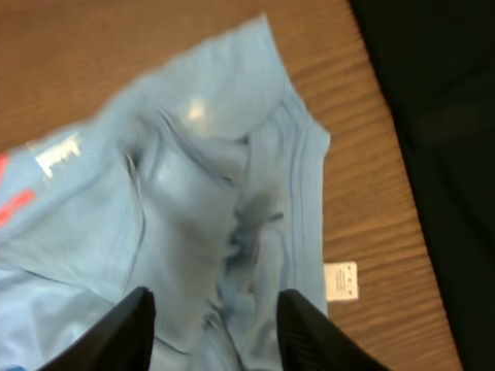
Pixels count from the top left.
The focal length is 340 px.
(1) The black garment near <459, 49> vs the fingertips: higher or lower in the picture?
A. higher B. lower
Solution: A.
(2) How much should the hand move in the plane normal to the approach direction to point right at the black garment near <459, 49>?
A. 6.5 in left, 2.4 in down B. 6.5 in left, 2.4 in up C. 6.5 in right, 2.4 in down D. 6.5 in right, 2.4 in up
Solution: D.
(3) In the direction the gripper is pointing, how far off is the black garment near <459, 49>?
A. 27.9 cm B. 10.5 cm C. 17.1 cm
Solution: C.
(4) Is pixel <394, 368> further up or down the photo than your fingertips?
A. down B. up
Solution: A.
